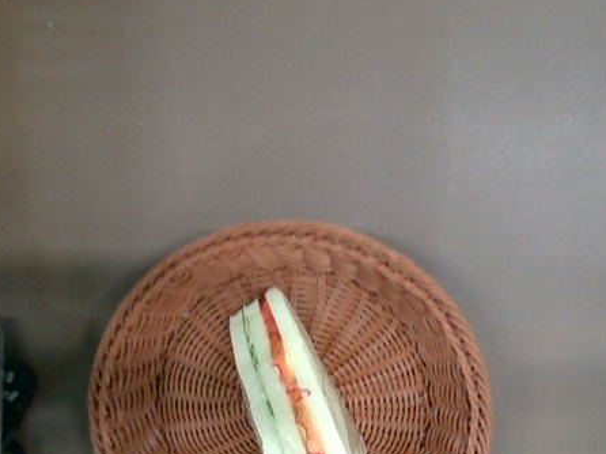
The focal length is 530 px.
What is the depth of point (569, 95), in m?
0.383
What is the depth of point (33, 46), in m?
0.390
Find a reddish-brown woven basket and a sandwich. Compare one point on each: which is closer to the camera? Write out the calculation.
Reddish-brown woven basket: at (167, 426), depth ≈ 43.0 cm
Sandwich: at (290, 403), depth ≈ 33.2 cm
Compare the depths: 33.2 < 43.0
Closer: sandwich
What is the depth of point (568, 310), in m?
0.412
